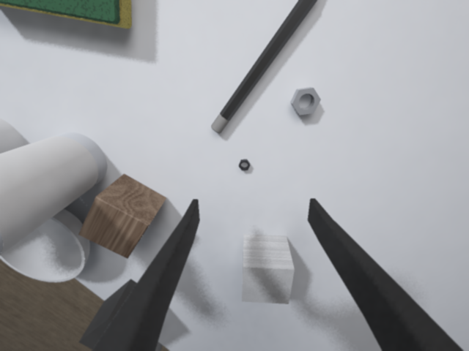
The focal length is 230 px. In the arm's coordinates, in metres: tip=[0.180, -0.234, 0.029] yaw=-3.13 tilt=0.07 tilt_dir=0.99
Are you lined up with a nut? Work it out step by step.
Nut: at (245, 167)
Spot straight below the gripper: (251, 172)
Offset right in the picture: about -0.006 m
Offset up in the picture: about 0.006 m
Picture right, in the arm's axes = (cos(yaw), sin(yaw)) = (cos(-3.13), sin(-3.13)) = (-1.000, -0.012)
Picture up, in the arm's axes = (-sin(yaw), cos(yaw)) = (0.012, -1.000)
Move = offset right * picture right + offset up * picture up = -0.006 * (-1.000, -0.012) + 0.006 * (0.012, -1.000) = (0.006, -0.006) m
Target = tip + move = (0.180, -0.234) + (0.006, -0.006) = (0.186, -0.240) m
Distance to move = sqrt(0.006^2 + (-0.006)^2) = 0.008 m
Lined up (within 0.02 m)? 0.008 < 0.02, so yes
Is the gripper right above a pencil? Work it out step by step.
Pencil: at (263, 62)
Spot straight below the gripper: (251, 172)
Offset right in the picture: about 0.007 m
Offset up in the picture: about 0.094 m
Picture right, in the arm's axes = (cos(yaw), sin(yaw)) = (cos(-3.13), sin(-3.13)) = (-1.000, -0.012)
Picture up, in the arm's axes = (-sin(yaw), cos(yaw)) = (0.012, -1.000)
Move = offset right * picture right + offset up * picture up = 0.007 * (-1.000, -0.012) + 0.094 * (0.012, -1.000) = (-0.006, -0.094) m
Target = tip + move = (0.180, -0.234) + (-0.006, -0.094) = (0.174, -0.328) m
Distance to move = sqrt((-0.006)^2 + (-0.094)^2) = 0.094 m
Lined up (within 0.02 m)? 0.094 >= 0.02, so no
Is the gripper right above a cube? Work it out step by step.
Cube: at (267, 269)
Spot straight below the gripper: (251, 172)
Offset right in the picture: about 0.014 m
Offset up in the picture: about -0.075 m
Picture right, in the arm's axes = (cos(yaw), sin(yaw)) = (cos(-3.13), sin(-3.13)) = (-1.000, -0.012)
Picture up, in the arm's axes = (-sin(yaw), cos(yaw)) = (0.012, -1.000)
Move = offset right * picture right + offset up * picture up = 0.014 * (-1.000, -0.012) + (-0.075) * (0.012, -1.000) = (-0.015, 0.075) m
Target = tip + move = (0.180, -0.234) + (-0.015, 0.075) = (0.165, -0.159) m
Distance to move = sqrt((-0.015)^2 + 0.075^2) = 0.076 m
Lined up (within 0.02 m)? 0.076 >= 0.02, so no
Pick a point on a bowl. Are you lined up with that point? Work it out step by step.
Bowl: at (51, 250)
Spot straight below the gripper: (251, 172)
Offset right in the picture: about -0.228 m
Offset up in the picture: about -0.095 m
Picture right, in the arm's axes = (cos(yaw), sin(yaw)) = (cos(-3.13), sin(-3.13)) = (-1.000, -0.012)
Picture up, in the arm's axes = (-sin(yaw), cos(yaw)) = (0.012, -1.000)
Move = offset right * picture right + offset up * picture up = -0.228 * (-1.000, -0.012) + (-0.095) * (0.012, -1.000) = (0.227, 0.098) m
Target = tip + move = (0.180, -0.234) + (0.227, 0.098) = (0.407, -0.136) m
Distance to move = sqrt(0.227^2 + 0.098^2) = 0.247 m
Lined up (within 0.02 m)? 0.247 >= 0.02, so no
